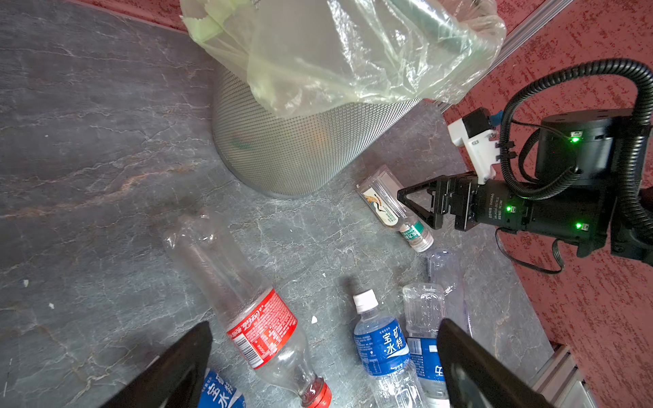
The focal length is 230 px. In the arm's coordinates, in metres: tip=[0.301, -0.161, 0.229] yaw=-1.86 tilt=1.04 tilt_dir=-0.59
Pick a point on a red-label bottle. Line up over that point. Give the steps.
Red-label bottle: at (261, 328)
Going straight down, the gripper lands at: (244, 336)
Gap right in the picture: about 0.014 m
Gap up in the picture: about 0.007 m
Picture right, in the arm's axes = (cos(yaw), sin(yaw)) = (cos(-1.86), sin(-1.86)) = (-0.285, -0.958)
Picture up, in the arm's axes = (-sin(yaw), cos(yaw)) = (0.958, -0.285)
Move = gap right * picture right + gap up * picture up = 0.014 * (-0.285, -0.958) + 0.007 * (0.958, -0.285) = (0.003, -0.015) m
Target = tip + move = (0.301, -0.161) + (0.003, -0.015) = (0.304, -0.176) m
Length of the move = sqrt(0.003^2 + (-0.015)^2) = 0.015 m
Lined up to begin with (within 0.02 m)? 0.015 < 0.02, so yes
